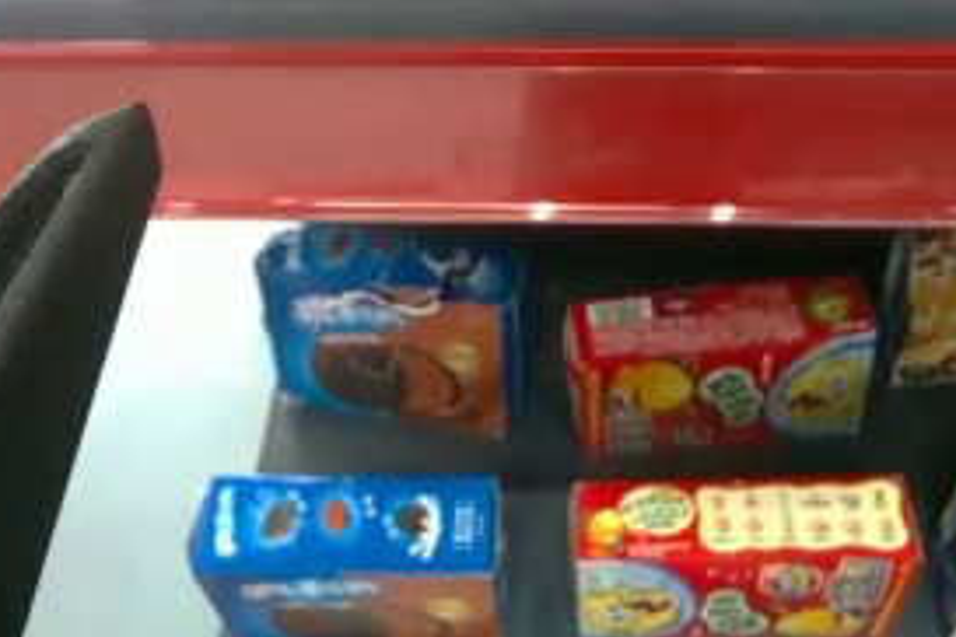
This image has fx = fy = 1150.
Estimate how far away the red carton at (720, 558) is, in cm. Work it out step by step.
Real span ≈ 14.7 cm
Edges: (576, 558), (919, 558)
Apparent span = 919 - 576 = 343 px
Distance from the camera = focal length * real span / apparent span = 1150 * 14.7 / 343 = 49.3 cm
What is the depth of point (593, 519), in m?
0.501
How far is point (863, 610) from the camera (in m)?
0.517
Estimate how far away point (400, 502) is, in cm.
50.5
